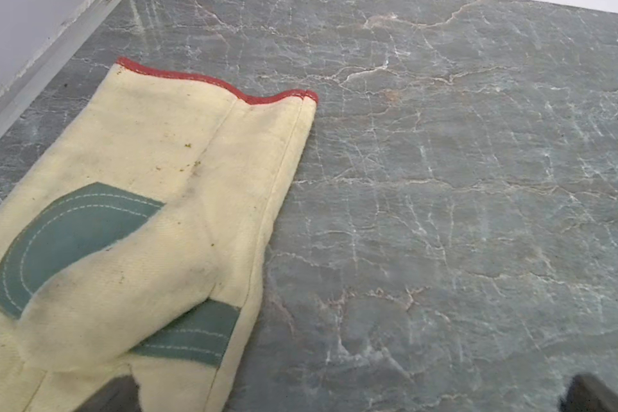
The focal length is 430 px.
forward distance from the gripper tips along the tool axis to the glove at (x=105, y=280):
2.7 inches
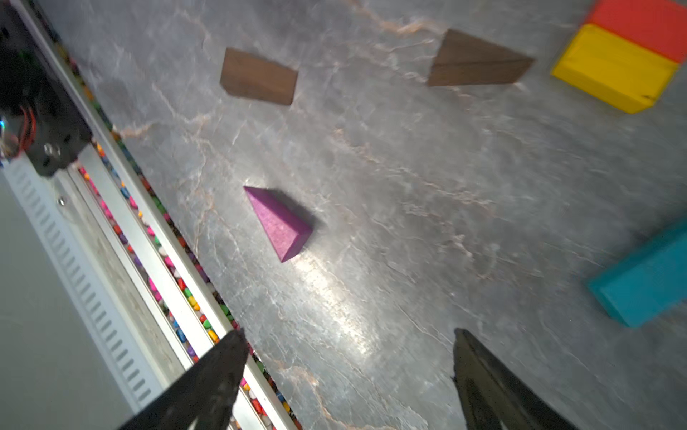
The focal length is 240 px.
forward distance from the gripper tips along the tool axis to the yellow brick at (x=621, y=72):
4.5 inches
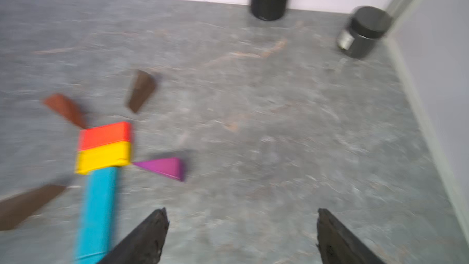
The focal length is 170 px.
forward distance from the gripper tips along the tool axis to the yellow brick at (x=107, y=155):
5.1 inches
